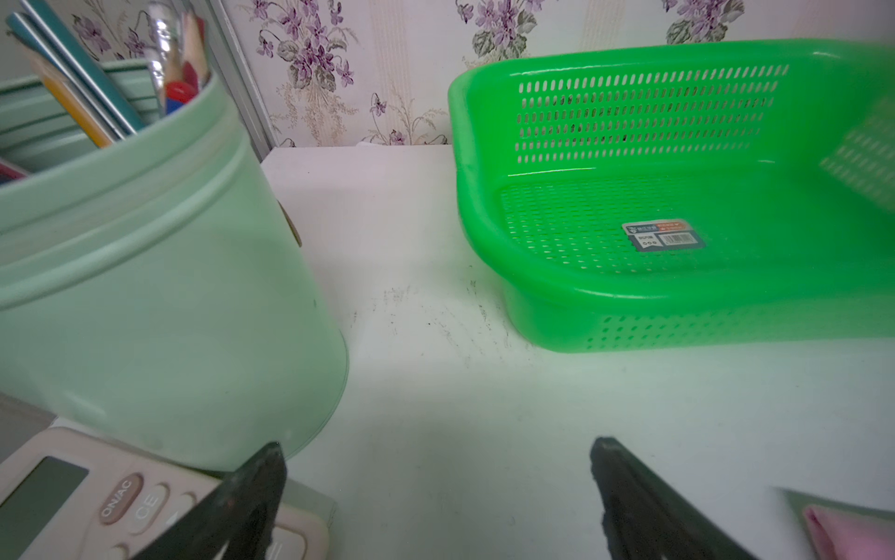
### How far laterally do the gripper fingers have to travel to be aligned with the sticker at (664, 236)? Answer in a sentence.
The sideways correction needed to align the end effector with the sticker at (664, 236) is 0.19 meters to the right.

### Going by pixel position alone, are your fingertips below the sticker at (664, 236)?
Yes.

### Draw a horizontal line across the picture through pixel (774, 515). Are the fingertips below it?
No.

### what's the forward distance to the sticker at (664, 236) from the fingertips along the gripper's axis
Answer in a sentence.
Moving straight along its axis, the tool tip reaches the level of the sticker at (664, 236) after 0.19 meters.

